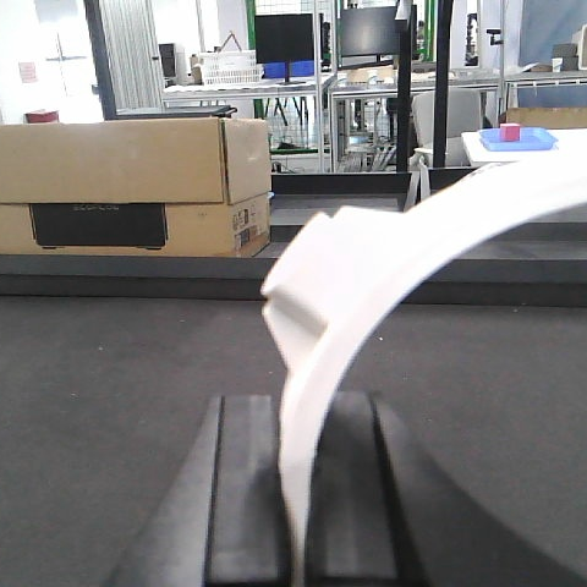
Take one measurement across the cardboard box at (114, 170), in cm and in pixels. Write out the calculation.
True size ≈ 21.3 cm
Edges: (114, 121), (114, 253)
Apparent size = 253 − 121 = 132 px
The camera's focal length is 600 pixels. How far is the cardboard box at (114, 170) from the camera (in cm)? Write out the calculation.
Depth = focal length × true size ÷ apparent size = 600 × 21.3 ÷ 132 = 96.8 cm
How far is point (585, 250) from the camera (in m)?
1.006
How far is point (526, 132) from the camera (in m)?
2.001
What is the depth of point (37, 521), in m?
0.561
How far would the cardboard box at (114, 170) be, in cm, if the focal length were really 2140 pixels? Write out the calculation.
Depth = focal length × true size ÷ apparent size = 2140 × 21.3 ÷ 132 = 345.3 cm
